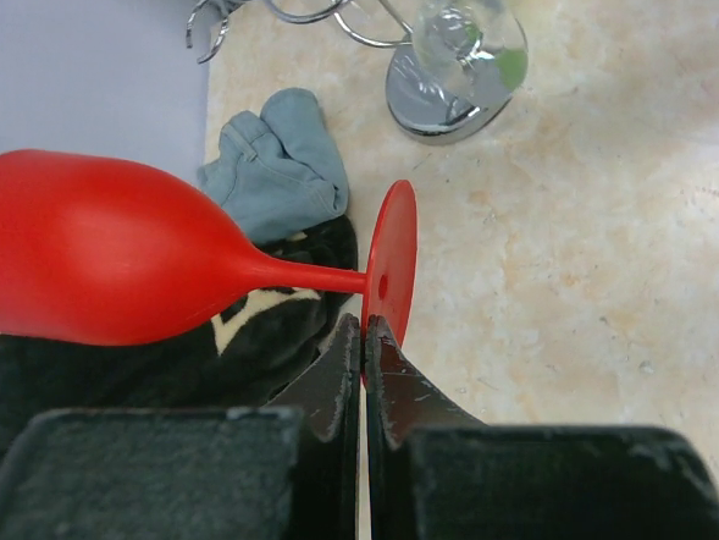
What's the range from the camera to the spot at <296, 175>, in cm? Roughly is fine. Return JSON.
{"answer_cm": 55}
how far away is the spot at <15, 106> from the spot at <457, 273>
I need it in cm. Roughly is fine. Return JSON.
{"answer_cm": 53}
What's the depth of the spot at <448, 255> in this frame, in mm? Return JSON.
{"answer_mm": 449}
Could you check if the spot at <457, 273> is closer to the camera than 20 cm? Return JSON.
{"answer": false}
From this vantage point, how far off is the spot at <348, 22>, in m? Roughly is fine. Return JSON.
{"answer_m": 0.59}
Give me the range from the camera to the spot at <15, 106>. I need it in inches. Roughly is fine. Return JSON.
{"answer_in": 22}
